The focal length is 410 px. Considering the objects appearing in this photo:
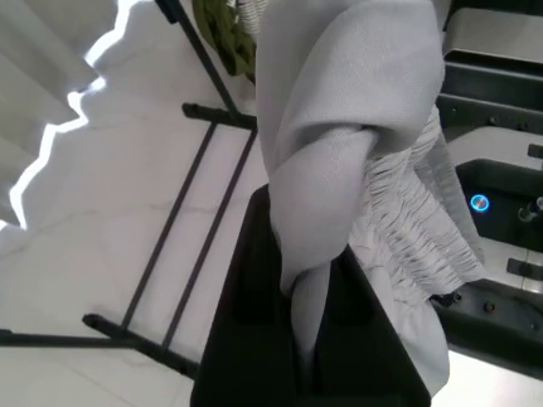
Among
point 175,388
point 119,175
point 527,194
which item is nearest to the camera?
point 527,194

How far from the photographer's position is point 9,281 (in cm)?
125.9

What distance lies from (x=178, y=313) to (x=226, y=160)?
47.3 centimetres

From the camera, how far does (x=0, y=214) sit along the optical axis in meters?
1.276

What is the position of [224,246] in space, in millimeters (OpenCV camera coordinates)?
(-132, 123, 1157)

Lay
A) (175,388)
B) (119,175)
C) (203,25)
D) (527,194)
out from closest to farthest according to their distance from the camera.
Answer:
(527,194) < (203,25) < (175,388) < (119,175)

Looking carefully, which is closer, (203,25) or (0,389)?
(203,25)

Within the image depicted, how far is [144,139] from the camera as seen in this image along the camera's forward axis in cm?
135.2

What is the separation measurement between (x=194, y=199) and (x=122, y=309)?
38.2 centimetres

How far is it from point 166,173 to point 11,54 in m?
0.576

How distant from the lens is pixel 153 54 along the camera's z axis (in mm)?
1476

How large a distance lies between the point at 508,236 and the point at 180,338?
0.926 m

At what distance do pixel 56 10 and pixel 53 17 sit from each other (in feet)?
0.086

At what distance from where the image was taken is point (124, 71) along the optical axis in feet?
4.846

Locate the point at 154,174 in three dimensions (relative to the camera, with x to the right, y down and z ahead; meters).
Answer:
(-0.375, -0.092, 1.296)

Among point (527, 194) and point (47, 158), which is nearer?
point (527, 194)

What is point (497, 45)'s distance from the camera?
395 mm

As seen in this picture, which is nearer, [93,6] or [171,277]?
[171,277]

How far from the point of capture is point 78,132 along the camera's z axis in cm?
141.9

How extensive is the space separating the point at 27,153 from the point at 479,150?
4.628ft

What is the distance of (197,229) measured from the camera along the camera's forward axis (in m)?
1.198

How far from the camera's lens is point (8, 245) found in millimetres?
1308

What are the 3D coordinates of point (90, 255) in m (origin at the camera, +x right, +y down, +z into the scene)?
(-0.565, 0.162, 1.242)
